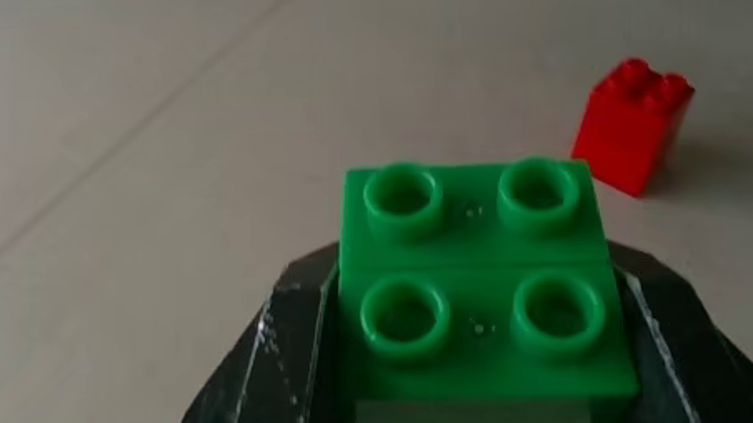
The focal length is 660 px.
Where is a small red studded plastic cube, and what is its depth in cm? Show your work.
Pixel: (638, 104)
Opposite edges: (605, 182), (651, 70)
Size in the image = √((651 − 605)² + (182 − 70)²) = 121 px
Real size ≈ 4.4 cm
Depth = focal length × real size / size in the image = 660 × 4.4 / 121 = 24.0 cm
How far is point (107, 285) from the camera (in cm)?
21.5
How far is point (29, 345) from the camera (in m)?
0.198
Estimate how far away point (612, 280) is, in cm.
7.7
